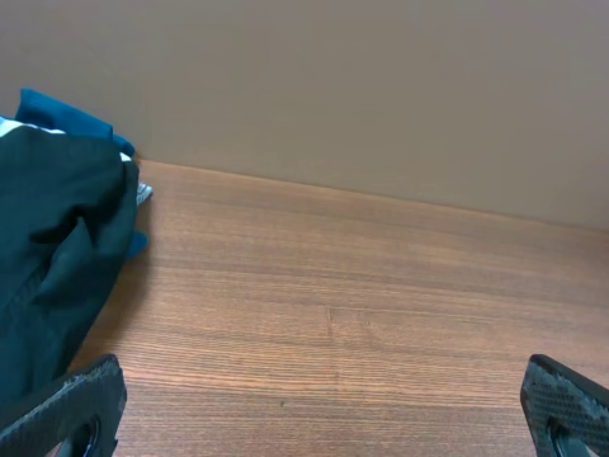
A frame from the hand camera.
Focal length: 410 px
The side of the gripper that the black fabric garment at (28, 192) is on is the left.
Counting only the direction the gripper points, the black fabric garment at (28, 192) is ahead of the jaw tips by 241 mm.
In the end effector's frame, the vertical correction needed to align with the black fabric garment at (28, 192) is 47 mm down.
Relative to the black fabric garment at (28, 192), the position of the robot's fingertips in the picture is lower.
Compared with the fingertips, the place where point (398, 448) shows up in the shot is lower.
